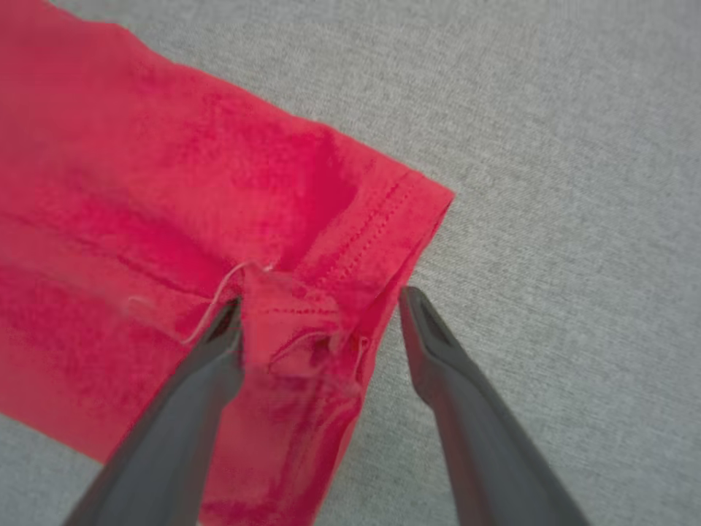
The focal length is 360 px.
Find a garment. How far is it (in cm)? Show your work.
Location: (90, 194)
Edges: (8, 414), (175, 64)
Apparent span = sqrt((175 - 8)**2 + (414 - 64)**2) = 388 px
Physical span ~ 13.9 cm
Distance = focal length * physical span / apparent span = 360 * 13.9 / 388 = 12.9 cm
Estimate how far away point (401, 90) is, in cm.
13.5
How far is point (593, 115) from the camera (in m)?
0.136
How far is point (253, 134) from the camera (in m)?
0.129
